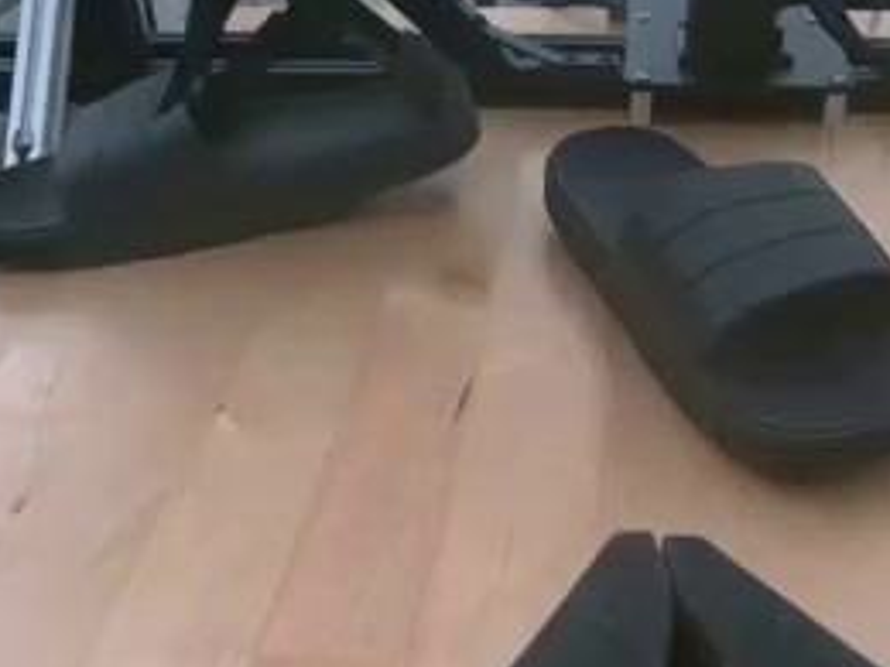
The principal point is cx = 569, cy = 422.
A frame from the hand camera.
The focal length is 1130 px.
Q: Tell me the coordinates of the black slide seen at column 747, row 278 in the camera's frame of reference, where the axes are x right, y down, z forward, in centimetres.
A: (6.2, -4.5, 37.4)
